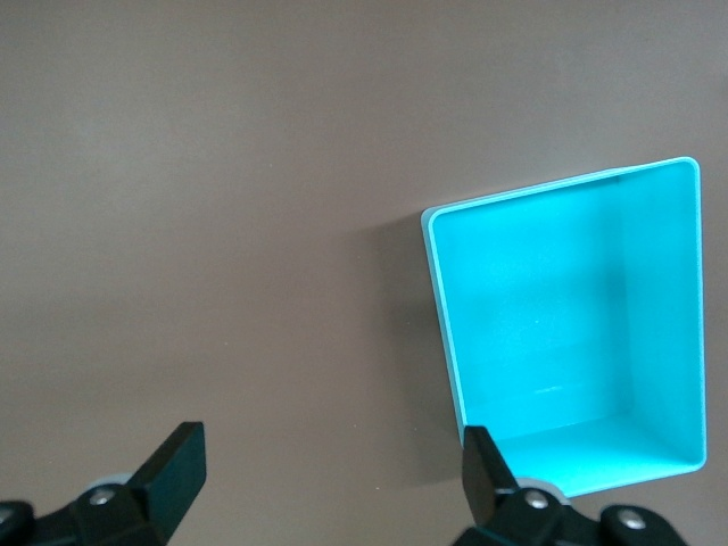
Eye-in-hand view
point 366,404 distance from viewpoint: 0.527 m.
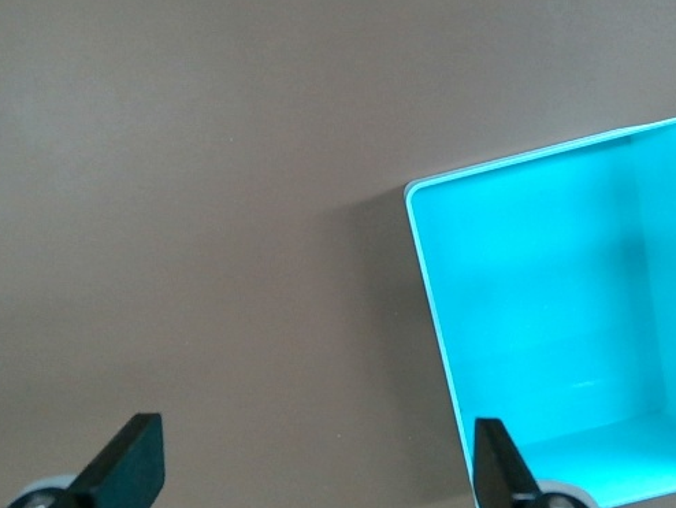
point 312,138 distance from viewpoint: 0.491 m.
